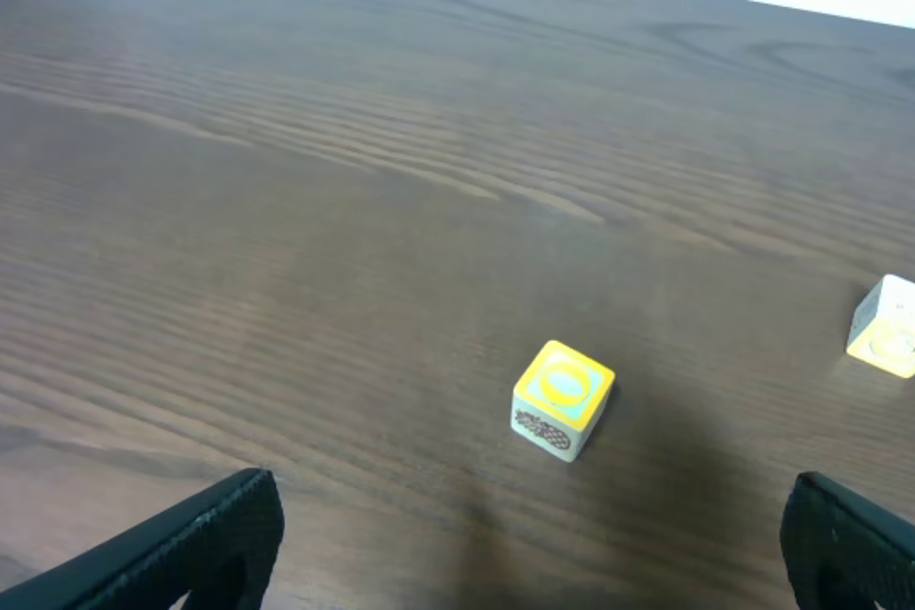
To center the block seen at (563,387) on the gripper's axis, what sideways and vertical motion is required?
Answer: right: 1.4 centimetres and down: 4.6 centimetres
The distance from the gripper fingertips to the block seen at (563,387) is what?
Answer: 11.2 centimetres
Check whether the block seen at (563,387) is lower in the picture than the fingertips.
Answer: no
